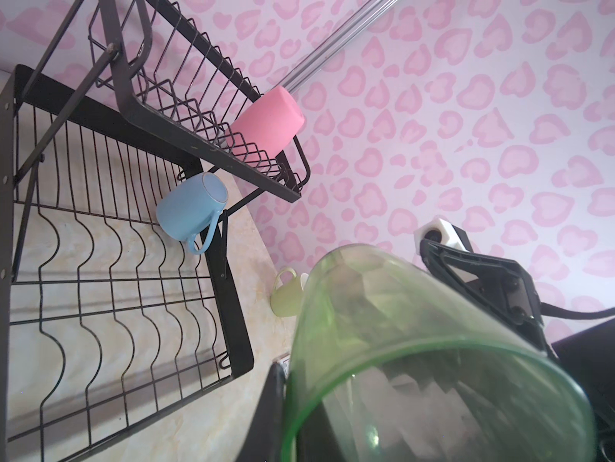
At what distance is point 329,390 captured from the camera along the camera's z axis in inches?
2.57

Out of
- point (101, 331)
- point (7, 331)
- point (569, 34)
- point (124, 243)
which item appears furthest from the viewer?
point (569, 34)

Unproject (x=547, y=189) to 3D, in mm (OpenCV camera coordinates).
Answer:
(515, -85, 596)

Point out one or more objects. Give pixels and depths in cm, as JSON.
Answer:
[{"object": "blue mug", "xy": [190, 207], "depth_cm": 39.9}]

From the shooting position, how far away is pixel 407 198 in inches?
26.79

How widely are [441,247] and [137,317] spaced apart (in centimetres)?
36.2

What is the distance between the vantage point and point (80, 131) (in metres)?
0.37

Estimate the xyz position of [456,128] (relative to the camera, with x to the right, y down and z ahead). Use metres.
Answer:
(0.349, -0.225, 0.634)

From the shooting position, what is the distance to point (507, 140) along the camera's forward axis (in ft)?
1.99

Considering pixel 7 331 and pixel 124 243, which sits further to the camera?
pixel 124 243

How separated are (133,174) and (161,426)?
35.8 centimetres

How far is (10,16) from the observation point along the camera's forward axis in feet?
1.00

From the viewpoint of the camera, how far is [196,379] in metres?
0.36

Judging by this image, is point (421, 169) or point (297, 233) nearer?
point (421, 169)

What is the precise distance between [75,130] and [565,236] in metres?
0.94

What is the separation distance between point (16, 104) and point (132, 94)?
0.751 feet

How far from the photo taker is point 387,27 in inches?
25.63

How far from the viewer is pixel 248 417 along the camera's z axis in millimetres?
436
